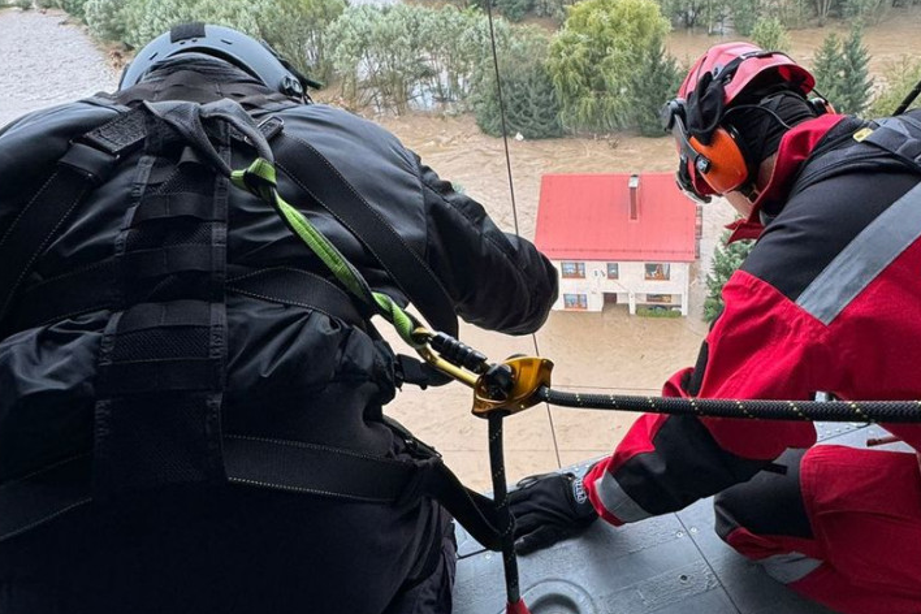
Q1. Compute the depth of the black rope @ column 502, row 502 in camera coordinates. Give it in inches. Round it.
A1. 46 inches

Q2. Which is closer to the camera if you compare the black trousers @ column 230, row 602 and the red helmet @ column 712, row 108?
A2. the black trousers

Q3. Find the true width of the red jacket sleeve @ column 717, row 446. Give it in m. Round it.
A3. 0.17 metres

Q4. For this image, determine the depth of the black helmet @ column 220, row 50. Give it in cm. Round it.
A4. 129 centimetres

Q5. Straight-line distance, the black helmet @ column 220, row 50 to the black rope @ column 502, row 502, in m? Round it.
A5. 0.74 metres

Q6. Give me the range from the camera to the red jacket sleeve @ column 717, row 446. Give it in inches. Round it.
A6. 50 inches

